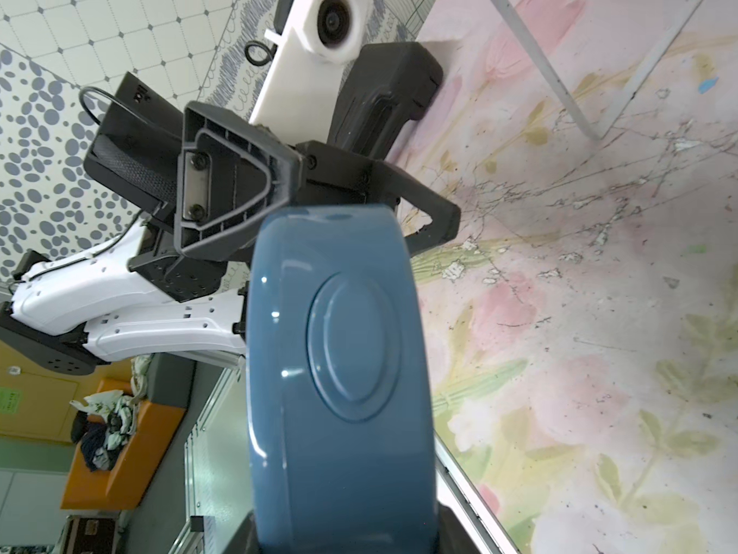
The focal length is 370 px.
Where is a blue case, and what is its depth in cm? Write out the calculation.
Pixel: (341, 419)
Endpoints: (248, 413), (430, 403)
Apparent span = sqrt((430 - 248)^2 + (413 - 403)^2) = 182 px
True span: about 4.1 cm
Distance = focal length * true span / apparent span = 370 * 4.1 / 182 = 8.3 cm
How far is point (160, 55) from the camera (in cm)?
52.6
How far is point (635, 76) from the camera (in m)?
0.296
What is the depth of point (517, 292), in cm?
33.0
